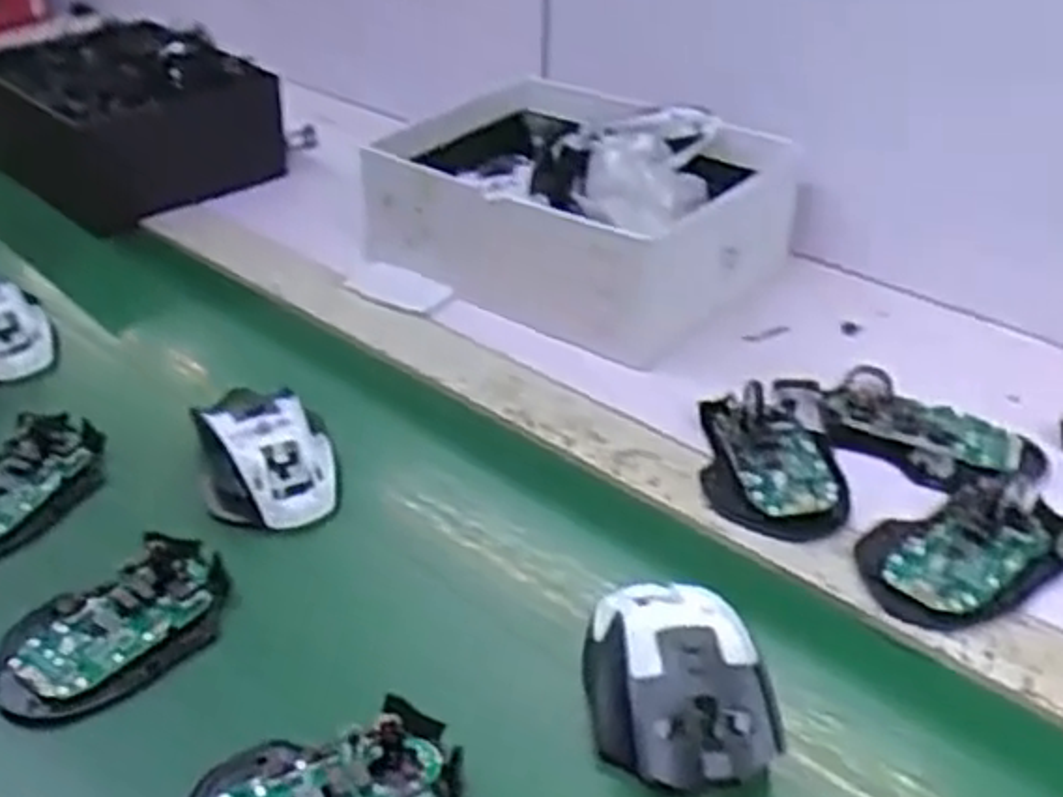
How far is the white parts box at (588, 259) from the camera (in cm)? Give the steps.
Edge pixels: (360, 155), (786, 260)
Actual size ≈ 30.2 cm
Size in pixels = √((786 − 360)² + (260 − 155)²) = 439 px
Focal length ≈ 1170 px
Distance = focal length × actual size / size in pixels = 1170 × 30.2 / 439 = 80.5 cm
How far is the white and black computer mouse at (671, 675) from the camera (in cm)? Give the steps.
Edge pixels: (683, 583), (683, 794)
Actual size ≈ 8.9 cm
Size in pixels = 794 − 583 = 211 px
Distance = focal length × actual size / size in pixels = 1170 × 8.9 / 211 = 49.4 cm
